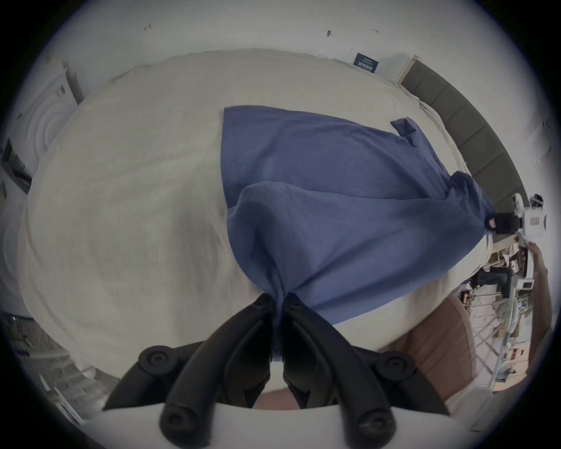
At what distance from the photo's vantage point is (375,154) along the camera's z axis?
26.5 centimetres

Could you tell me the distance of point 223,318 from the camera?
0.15 meters

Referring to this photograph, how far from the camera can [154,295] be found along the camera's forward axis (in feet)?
0.45

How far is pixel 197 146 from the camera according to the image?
206 millimetres

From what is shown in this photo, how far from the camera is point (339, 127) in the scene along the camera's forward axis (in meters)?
0.26

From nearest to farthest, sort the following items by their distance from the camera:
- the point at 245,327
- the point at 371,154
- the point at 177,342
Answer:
the point at 245,327 → the point at 177,342 → the point at 371,154

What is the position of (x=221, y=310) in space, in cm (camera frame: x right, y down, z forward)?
(-6.1, 8.8, 15.0)

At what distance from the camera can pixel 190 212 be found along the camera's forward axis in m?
0.17

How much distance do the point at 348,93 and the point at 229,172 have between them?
45.1cm

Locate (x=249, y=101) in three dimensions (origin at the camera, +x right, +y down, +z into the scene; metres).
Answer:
(-0.061, -0.241, 0.262)

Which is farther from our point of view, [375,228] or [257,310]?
[375,228]

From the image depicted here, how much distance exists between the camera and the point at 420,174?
288 millimetres

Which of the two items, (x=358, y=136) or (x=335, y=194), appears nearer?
(x=335, y=194)

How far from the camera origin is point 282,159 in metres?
0.22

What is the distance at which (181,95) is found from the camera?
25.0cm

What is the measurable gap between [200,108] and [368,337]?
0.48 meters

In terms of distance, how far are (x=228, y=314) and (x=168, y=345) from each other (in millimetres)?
85

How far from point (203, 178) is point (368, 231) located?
8.95 inches

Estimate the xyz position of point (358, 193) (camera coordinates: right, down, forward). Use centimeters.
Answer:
(11.3, -4.6, 22.3)

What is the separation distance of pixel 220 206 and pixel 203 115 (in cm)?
19.3

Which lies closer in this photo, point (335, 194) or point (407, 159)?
point (335, 194)

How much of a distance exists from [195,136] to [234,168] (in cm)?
9.8

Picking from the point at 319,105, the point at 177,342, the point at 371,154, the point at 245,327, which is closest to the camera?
the point at 245,327
